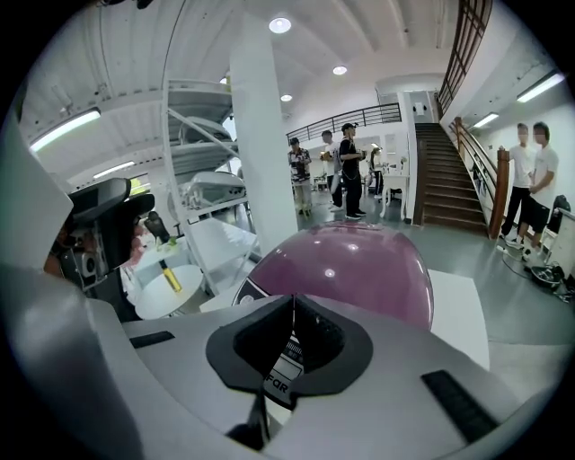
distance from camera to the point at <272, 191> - 34.0 inches.
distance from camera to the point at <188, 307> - 20.9 inches.
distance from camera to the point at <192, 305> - 22.1 inches.
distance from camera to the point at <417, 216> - 65.9 inches.
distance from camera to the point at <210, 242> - 51.6 inches.
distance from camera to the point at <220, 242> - 50.2 inches.
